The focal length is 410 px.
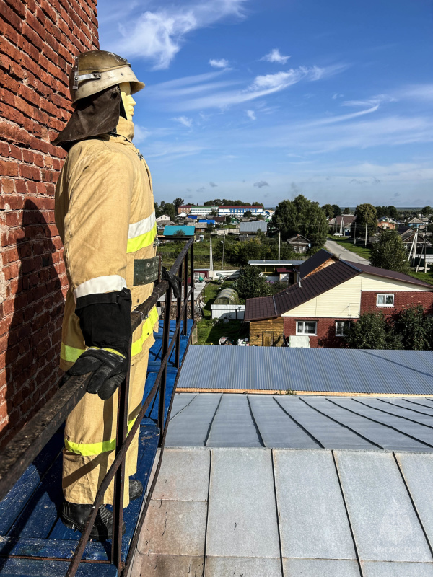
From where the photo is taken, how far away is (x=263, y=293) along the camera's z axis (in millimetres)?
30266

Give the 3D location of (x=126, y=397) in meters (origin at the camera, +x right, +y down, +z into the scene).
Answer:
(-0.34, 0.41, 1.54)

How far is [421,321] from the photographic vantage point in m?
19.2

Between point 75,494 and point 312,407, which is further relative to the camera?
point 312,407

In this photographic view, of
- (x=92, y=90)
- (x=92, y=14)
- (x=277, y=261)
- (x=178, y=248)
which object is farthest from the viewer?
(x=178, y=248)

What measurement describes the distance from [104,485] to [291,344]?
1797cm

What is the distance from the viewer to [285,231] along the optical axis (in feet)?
211

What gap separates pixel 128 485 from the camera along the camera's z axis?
2.04 metres

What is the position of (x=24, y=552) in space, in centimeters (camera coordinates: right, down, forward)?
(-76, 105, 164)

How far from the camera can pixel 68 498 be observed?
184 centimetres

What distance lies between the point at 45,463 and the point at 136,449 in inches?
22.9

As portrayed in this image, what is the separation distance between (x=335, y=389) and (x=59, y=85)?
22.6 feet

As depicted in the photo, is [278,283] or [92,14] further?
[278,283]

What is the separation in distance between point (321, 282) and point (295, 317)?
2566 mm

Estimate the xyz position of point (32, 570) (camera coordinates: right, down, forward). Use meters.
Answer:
(-0.69, 1.06, 1.54)

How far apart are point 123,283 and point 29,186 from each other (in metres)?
1.53

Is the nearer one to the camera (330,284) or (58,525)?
(58,525)

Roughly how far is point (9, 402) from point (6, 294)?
0.65 m

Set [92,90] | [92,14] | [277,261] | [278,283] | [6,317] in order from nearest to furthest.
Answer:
[92,90] < [6,317] < [92,14] < [278,283] < [277,261]

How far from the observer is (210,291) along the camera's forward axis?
34.6m

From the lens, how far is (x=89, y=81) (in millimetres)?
1781

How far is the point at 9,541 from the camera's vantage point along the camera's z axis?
1698 mm

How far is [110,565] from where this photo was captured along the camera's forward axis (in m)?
1.59
